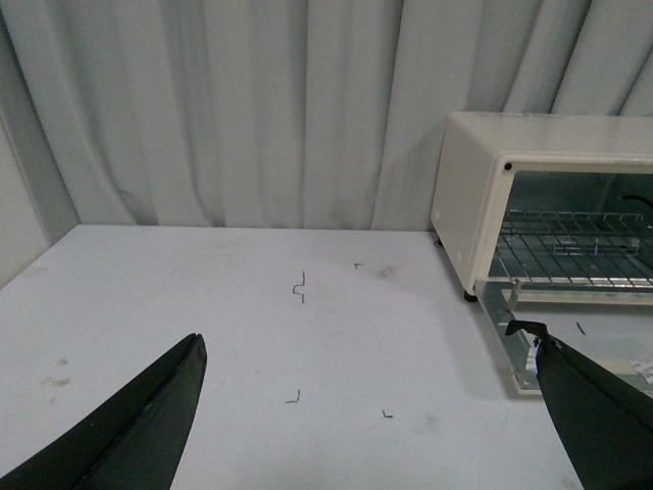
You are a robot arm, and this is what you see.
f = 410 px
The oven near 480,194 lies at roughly 44.3 cm from the camera.
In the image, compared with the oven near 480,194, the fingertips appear lower.
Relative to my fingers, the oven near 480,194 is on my right.
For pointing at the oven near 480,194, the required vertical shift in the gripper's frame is down.
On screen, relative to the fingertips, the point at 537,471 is lower.
